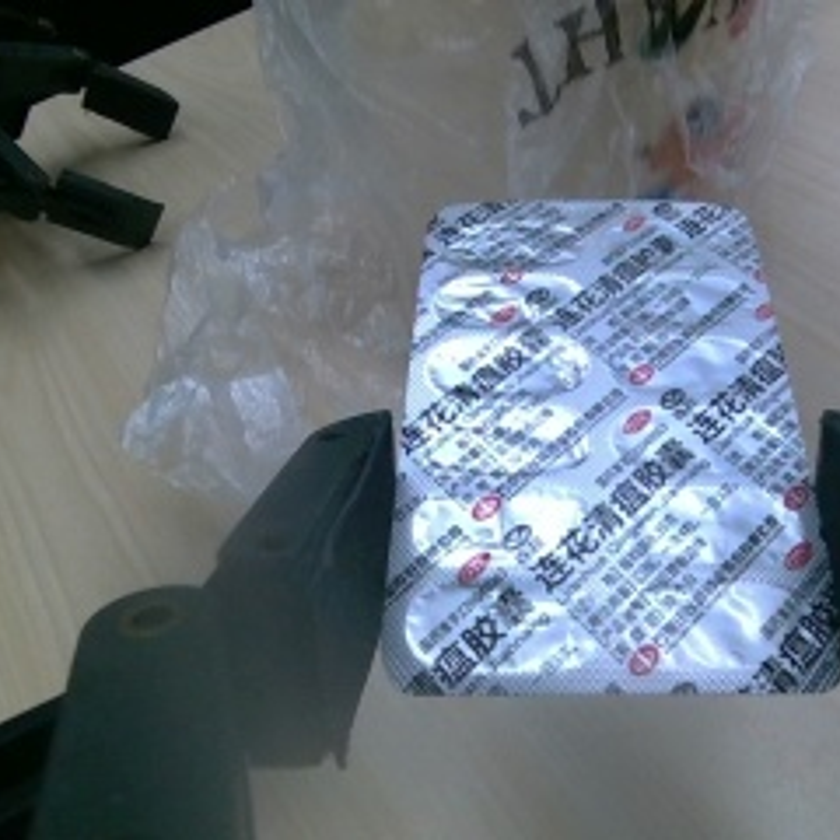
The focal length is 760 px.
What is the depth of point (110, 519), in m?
0.243
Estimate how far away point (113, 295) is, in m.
0.319
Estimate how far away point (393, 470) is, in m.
0.095
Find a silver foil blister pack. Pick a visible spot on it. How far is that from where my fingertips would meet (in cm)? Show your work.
Where the fingertips would meet: at (597, 478), depth ≈ 11.2 cm
Silver foil blister pack: at (607, 558), depth ≈ 9.1 cm
Forward = object depth - fingertip depth = 9.1 - 11.2 = -2.1 cm
Right of the fingertips ≈ 0.0 cm
Down from the fingertips ≈ 0.8 cm
Total distance = √(forward² + right² + down²) = √((-2.1)² + 0.0² + 0.8²) = 2.2 cm
